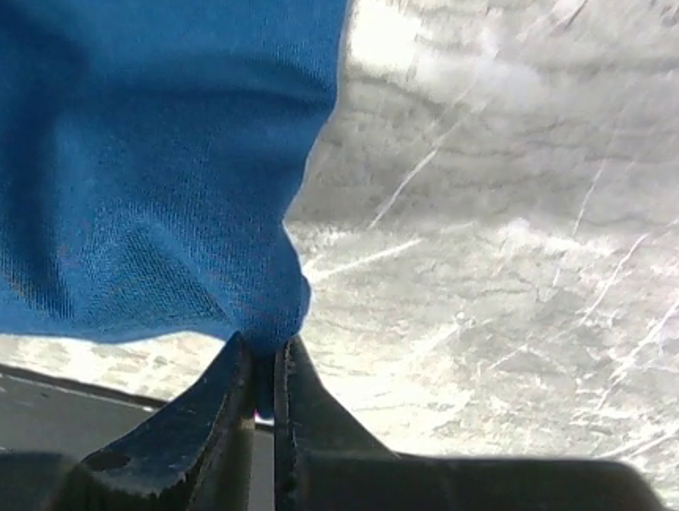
Q: Please tell me the depth of the surface at column 361, row 40 as seen from the camera. I need it in cm.
A: 14.5
Q: Estimate the distance between the camera and the surface at column 454, row 139. I need it in cm.
A: 16.1
Q: Depth check: which is nearer the camera, the surface at column 177, row 358 or the surface at column 654, row 182?
A: surface at column 654, row 182
Q: Can you tell how far the surface at column 385, row 254 is from the camera? I need it in cm.
A: 19.0
Q: Depth to the surface at column 328, row 197, please. I need it in cm.
A: 17.7
Q: How far is it from the surface at column 230, row 451 over to the surface at column 654, row 182? I need it in cm.
A: 13.6
Q: How far does the camera sit from the surface at column 230, row 451? I need it in cm.
A: 7.9
